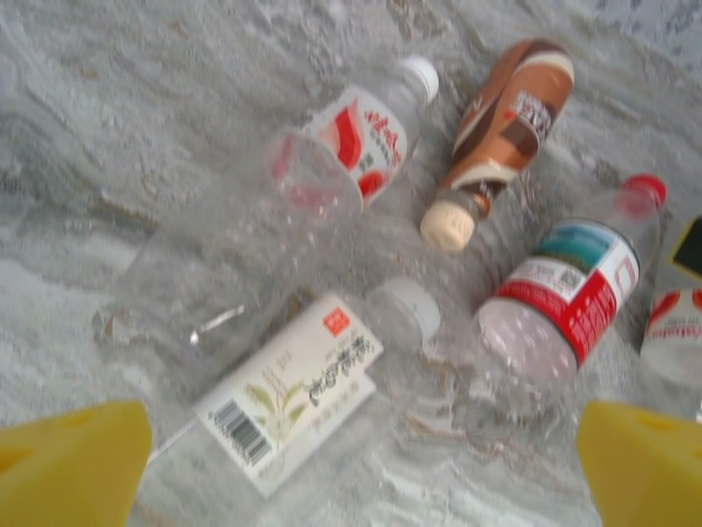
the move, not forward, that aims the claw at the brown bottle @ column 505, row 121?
9.2 centimeters right and 3.6 centimeters up should do it.
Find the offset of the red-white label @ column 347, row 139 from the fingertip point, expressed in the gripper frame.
Estimate: 0.8 centimeters left, 3.6 centimeters up and 14.9 centimeters forward.
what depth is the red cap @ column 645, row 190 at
It's roughly 32.3 centimeters from the lens.
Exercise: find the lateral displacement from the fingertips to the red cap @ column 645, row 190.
Just about 21.5 centimeters right.
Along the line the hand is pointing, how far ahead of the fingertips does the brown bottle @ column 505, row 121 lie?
Approximately 22.1 centimeters.
